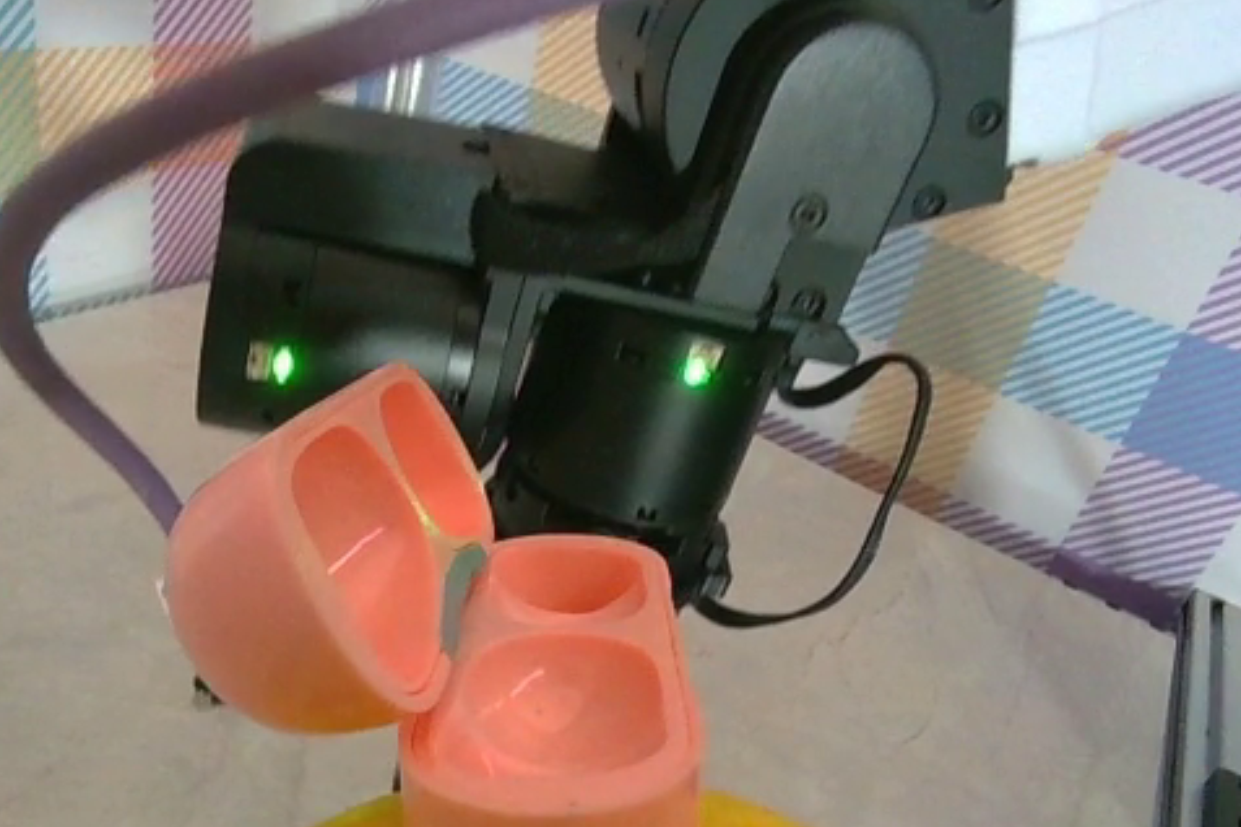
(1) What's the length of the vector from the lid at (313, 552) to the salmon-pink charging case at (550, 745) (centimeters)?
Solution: Approx. 2.1 centimeters
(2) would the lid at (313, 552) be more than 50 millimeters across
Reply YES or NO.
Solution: NO
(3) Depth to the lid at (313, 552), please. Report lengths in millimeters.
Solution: Approx. 69 millimeters
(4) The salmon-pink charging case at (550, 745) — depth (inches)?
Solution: Approx. 2.8 inches
